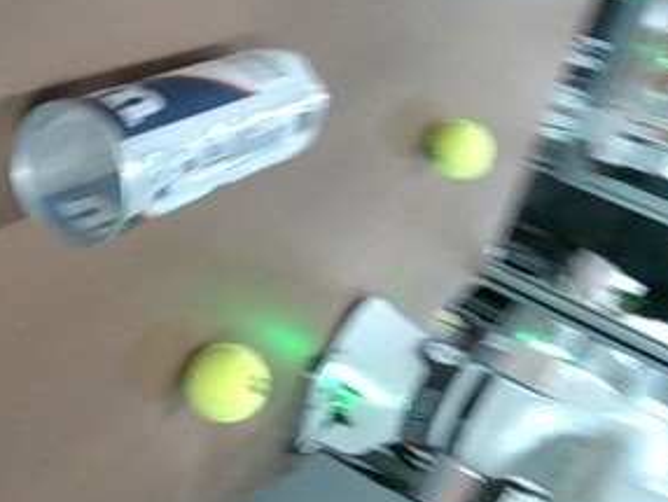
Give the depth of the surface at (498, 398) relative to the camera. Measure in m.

~1.097 m

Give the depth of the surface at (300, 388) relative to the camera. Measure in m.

~1.091 m

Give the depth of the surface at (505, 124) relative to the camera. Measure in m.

~1.417 m

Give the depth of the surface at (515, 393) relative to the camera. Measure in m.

~1.106 m

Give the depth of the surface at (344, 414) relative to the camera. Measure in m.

~1.120 m

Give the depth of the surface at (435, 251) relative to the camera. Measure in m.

~1.389 m

